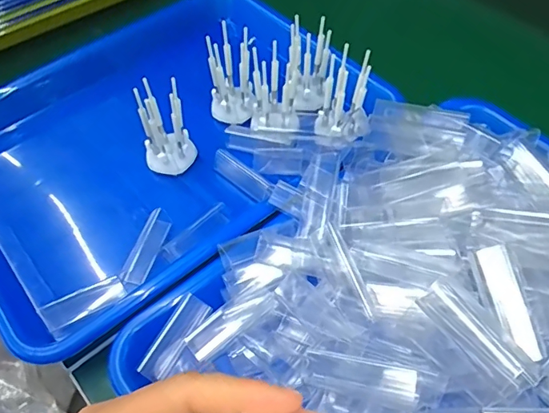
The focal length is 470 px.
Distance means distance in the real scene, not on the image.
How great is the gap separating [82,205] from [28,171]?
63mm

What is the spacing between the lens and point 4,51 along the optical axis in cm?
44.8

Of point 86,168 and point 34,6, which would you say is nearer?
point 86,168

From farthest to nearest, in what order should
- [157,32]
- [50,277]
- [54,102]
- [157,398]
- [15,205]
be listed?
[157,32], [54,102], [15,205], [50,277], [157,398]

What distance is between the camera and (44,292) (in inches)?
11.85

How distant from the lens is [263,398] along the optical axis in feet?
0.569

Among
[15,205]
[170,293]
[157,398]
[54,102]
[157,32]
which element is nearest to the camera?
[157,398]

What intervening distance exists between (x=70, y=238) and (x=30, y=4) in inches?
9.69

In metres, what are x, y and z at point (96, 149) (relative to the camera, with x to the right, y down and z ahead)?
(-0.150, -0.047, 0.384)

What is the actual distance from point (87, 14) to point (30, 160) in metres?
0.193

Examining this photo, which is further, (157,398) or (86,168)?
(86,168)

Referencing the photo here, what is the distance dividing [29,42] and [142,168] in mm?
218

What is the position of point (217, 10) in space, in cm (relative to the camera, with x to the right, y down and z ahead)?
(-5.9, -19.3, 47.8)

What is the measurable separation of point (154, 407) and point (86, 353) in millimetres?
132

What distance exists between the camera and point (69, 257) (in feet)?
1.037

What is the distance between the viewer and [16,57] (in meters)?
0.458

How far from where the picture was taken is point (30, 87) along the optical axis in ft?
1.266

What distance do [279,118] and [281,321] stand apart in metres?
0.174

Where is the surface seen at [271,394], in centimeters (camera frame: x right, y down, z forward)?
(-0.1, 7.2, 17.4)

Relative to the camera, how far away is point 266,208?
0.319 metres

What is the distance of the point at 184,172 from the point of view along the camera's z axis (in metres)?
0.367

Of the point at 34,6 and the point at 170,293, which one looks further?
the point at 34,6

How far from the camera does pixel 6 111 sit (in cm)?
37.7
